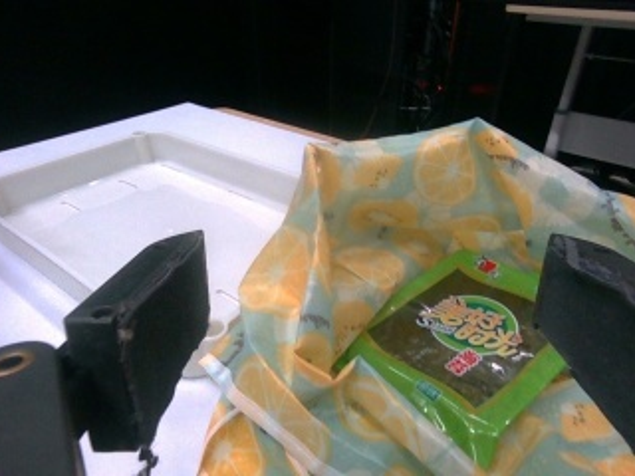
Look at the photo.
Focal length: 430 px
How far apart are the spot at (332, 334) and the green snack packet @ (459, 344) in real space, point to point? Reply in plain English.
As the crow flies, the spot at (332, 334) to the green snack packet @ (459, 344) is 0.104 metres.
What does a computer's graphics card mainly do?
It produces the images that are shown on the screen.
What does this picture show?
It shows a green snack packet lying on a crumpled fabric with an orange-slice pattern, beside a white tray.
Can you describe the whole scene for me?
A white tray sits on a white table at the left, and a pale green cloth or bag printed with orange slices is bunched up at the right with a green-edged snack packet on it. Dark gripper parts reach in from the sides. The background is mostly black, with some cables and part of another table or stand at the upper right.
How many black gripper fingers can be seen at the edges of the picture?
There are two black gripper fingers.
